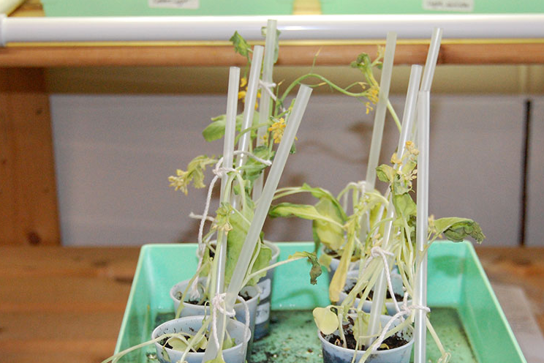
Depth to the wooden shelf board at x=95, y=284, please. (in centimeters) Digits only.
146.6
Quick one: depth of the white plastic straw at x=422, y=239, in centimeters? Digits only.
93.9
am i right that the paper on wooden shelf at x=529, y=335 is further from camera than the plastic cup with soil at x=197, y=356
Yes
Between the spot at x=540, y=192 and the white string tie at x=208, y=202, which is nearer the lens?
white string tie at x=208, y=202
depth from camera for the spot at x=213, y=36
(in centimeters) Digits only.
105.4
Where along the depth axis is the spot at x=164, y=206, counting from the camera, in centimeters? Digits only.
161.6
